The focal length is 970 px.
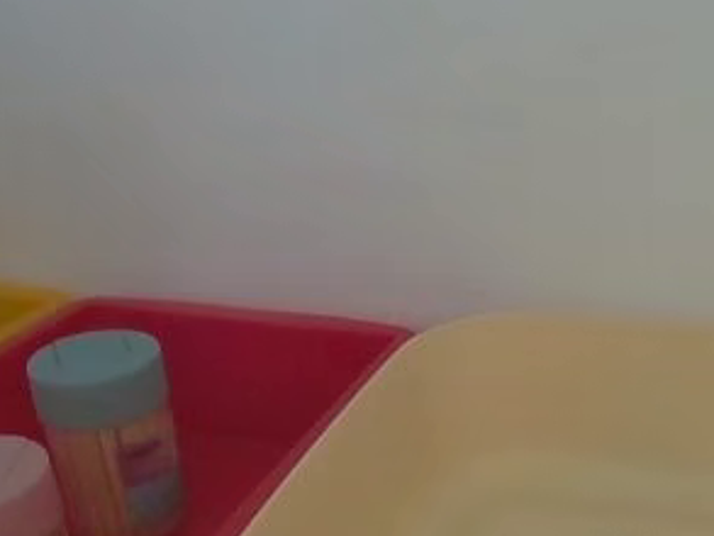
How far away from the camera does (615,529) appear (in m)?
0.391

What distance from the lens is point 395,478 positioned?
391mm

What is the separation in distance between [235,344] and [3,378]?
98 millimetres

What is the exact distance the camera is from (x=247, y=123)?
463mm

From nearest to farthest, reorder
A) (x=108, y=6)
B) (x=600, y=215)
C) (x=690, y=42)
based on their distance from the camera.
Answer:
(x=690, y=42), (x=600, y=215), (x=108, y=6)

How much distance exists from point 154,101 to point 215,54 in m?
0.040

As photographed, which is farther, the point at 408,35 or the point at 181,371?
the point at 181,371

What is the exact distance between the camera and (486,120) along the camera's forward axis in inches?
16.49

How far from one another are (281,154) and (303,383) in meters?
0.106

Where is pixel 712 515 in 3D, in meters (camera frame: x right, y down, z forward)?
(0.153, 0.107, 0.392)

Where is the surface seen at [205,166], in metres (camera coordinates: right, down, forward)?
(-0.069, -0.046, 0.479)

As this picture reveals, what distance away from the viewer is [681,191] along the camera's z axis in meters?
0.395

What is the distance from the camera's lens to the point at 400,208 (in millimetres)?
447

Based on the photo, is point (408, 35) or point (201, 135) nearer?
point (408, 35)

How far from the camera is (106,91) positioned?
486 millimetres

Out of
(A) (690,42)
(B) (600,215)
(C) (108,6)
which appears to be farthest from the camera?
(C) (108,6)

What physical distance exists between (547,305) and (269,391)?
138mm

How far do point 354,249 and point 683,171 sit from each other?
156mm

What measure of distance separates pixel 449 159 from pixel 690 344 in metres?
0.133

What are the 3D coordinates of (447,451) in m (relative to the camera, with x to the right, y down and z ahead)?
(0.041, 0.083, 0.429)

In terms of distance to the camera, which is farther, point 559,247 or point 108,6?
point 108,6

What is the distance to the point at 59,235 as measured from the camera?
52.4 cm

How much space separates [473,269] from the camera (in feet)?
1.449
